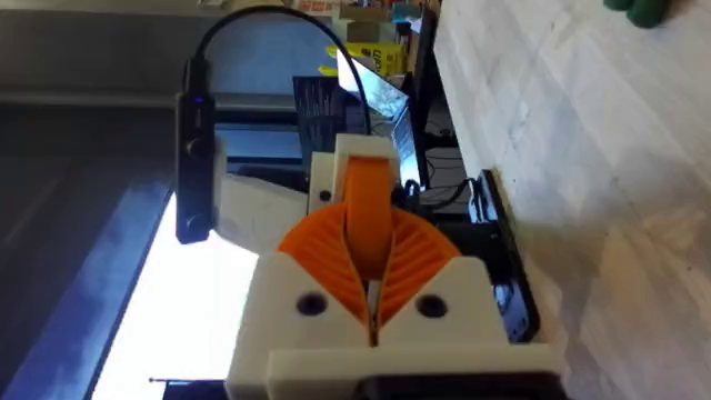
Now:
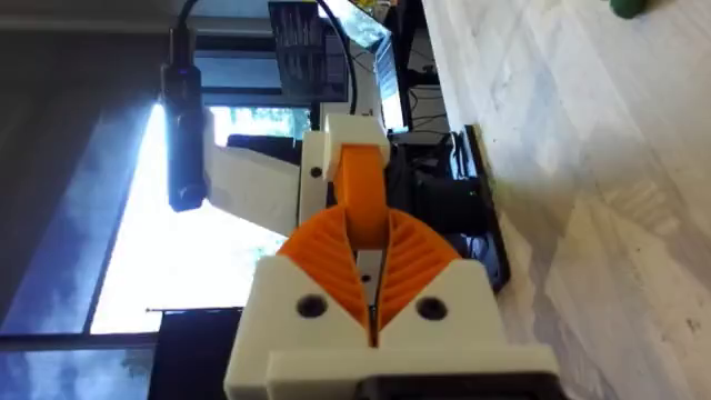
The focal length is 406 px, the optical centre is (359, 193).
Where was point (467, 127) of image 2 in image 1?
[485, 171]
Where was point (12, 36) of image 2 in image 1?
[57, 110]
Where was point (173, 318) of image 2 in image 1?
[176, 389]
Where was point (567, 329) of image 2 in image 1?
[612, 379]
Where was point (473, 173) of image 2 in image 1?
[494, 217]
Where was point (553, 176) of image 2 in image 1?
[581, 205]
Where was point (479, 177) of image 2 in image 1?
[500, 219]
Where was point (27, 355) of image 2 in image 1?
out of view
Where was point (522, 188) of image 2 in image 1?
[548, 224]
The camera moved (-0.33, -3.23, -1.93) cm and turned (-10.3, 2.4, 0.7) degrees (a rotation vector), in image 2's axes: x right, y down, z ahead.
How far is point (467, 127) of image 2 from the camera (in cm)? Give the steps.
Same point in image 1: (485, 171)
Lens distortion: small
With the camera's turn undone = (485, 171) rotated by (10.3, -2.4, -0.7) degrees = (469, 96)
Shift in y = 96 - 127 = -31 px
Pixels from centre = 96 - 193 = -97 px
Depth = (focal length * move down - pixels from centre * move ahead) / shift = (406 * (-3.23) - (-97) * (-1.93)) / (-31) = (-1311.38 - 187.21) / (-31) = -1498.59 / (-31) = 48.3 cm
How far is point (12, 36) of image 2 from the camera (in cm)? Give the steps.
Same point in image 1: (57, 110)
Lens distortion: small
With the camera's turn undone = (57, 110) rotated by (10.3, -2.4, -0.7) degrees = (10, 30)
Shift in y = 30 - 36 = -6 px, too small to triangulate
Estimated depth ≈ 314.8 cm
